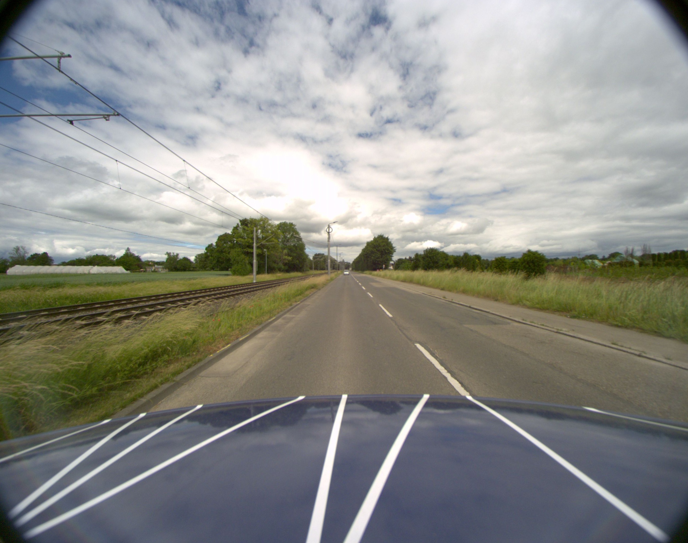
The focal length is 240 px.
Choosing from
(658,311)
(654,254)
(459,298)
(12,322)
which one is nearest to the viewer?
(658,311)

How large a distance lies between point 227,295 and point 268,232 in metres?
46.7

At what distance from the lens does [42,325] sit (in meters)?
7.80

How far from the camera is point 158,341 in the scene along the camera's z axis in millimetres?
3617

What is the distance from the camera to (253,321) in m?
7.78

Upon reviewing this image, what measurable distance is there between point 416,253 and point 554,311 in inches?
1805

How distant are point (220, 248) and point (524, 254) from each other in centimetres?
5465

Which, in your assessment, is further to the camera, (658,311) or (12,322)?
(12,322)

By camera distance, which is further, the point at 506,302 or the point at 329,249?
the point at 329,249

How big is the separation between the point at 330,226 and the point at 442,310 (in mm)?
29220

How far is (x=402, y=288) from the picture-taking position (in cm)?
2206

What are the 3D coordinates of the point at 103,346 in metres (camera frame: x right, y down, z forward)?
(-2.46, 0.73, 2.45)

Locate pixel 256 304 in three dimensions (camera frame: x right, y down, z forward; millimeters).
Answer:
(-3898, 1330, 10541)

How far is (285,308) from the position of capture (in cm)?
1052

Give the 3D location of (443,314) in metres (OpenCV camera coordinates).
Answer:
(3.75, 1.55, 9.27)

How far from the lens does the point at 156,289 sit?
19226mm

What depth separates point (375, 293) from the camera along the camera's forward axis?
683 inches

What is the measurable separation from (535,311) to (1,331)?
17.1 meters

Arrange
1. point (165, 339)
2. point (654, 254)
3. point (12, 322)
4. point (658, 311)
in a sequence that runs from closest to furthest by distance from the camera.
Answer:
point (165, 339) < point (658, 311) < point (12, 322) < point (654, 254)

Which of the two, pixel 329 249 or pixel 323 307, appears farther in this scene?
pixel 329 249

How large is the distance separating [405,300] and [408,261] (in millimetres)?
63134

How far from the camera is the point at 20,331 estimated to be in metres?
6.48

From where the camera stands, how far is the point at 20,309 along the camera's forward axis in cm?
1108
